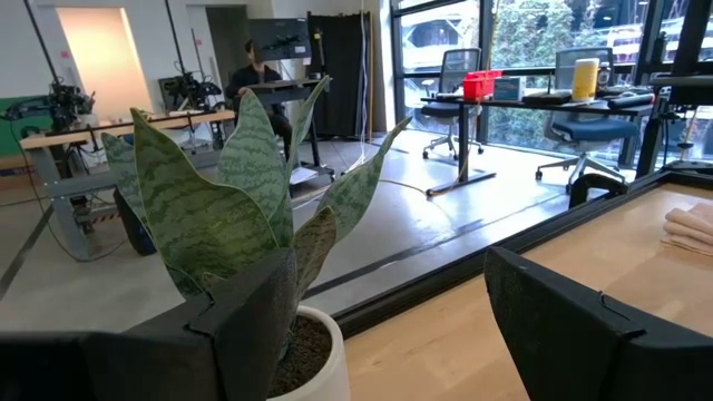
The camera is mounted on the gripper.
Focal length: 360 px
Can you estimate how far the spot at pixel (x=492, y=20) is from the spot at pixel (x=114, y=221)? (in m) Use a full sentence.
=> The distance of the spot at pixel (x=114, y=221) from the spot at pixel (x=492, y=20) is about 4.29 meters.
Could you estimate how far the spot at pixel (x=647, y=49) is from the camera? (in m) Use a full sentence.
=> The range from the camera to the spot at pixel (x=647, y=49) is 2.97 meters.
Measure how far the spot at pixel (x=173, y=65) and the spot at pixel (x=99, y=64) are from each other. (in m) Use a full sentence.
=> The distance separating the spot at pixel (x=173, y=65) and the spot at pixel (x=99, y=64) is roughly 0.64 meters.
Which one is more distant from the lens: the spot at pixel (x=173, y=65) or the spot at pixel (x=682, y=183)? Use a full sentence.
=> Of the spot at pixel (x=173, y=65) and the spot at pixel (x=682, y=183), the one farther from the camera is the spot at pixel (x=173, y=65).
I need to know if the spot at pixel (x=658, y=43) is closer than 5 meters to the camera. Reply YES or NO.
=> YES
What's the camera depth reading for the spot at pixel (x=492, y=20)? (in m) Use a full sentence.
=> The picture puts the spot at pixel (x=492, y=20) at a depth of 3.86 meters.
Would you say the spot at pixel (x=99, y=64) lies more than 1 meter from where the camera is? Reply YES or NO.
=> YES
